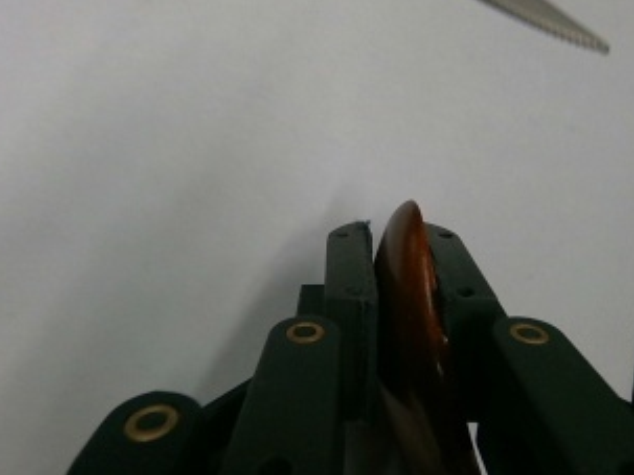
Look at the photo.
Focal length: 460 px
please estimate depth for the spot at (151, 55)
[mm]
The depth is 137 mm.
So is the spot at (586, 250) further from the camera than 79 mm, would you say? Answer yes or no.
Yes
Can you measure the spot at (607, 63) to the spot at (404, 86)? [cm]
Straight line: 8.1 cm.
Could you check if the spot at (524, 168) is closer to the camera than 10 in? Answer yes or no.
Yes
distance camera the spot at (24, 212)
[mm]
The depth is 119 mm.
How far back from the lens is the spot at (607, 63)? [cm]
The spot at (607, 63) sits about 15.8 cm away.
